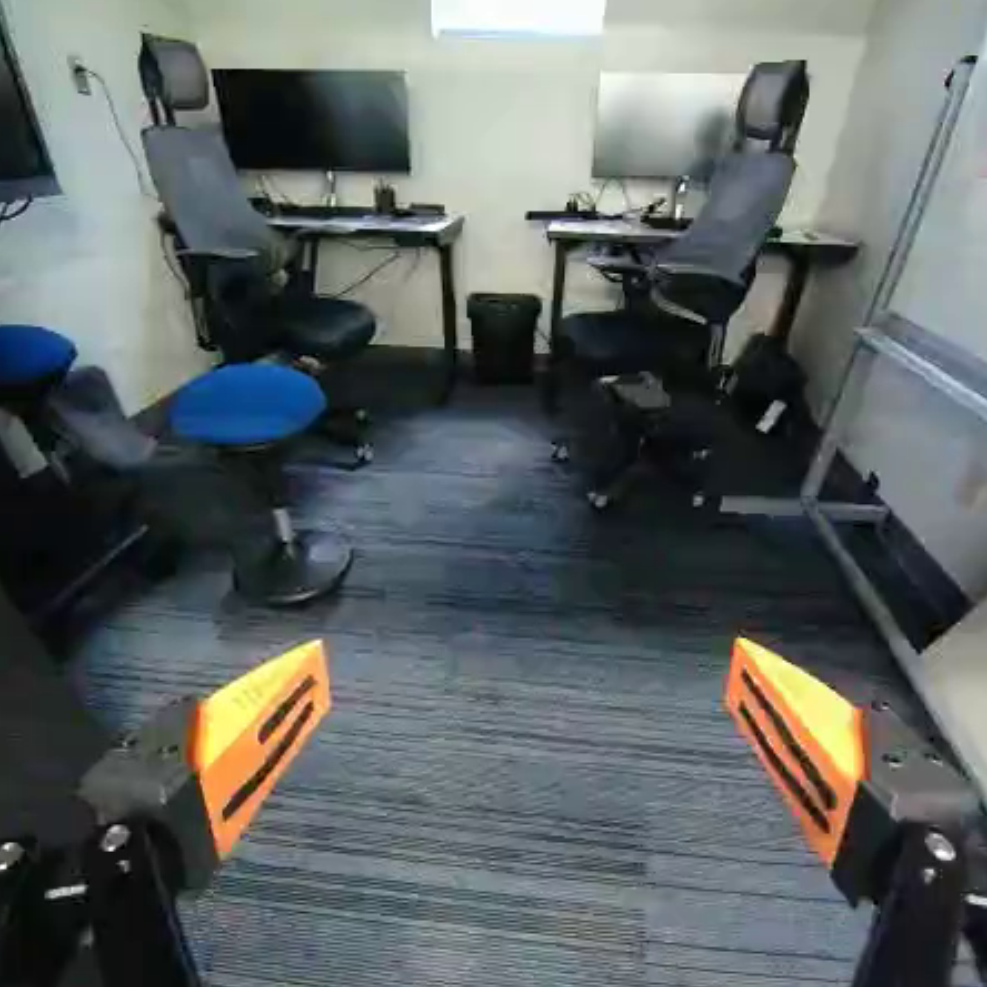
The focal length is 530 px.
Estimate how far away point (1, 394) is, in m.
1.345
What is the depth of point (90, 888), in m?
0.093
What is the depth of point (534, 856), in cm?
95.2
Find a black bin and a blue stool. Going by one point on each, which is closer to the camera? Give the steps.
Black bin: pixel (505, 318), depth ≈ 260.0 cm
Blue stool: pixel (238, 412), depth ≈ 112.4 cm
Compare the depths: 112.4 < 260.0
Closer: blue stool
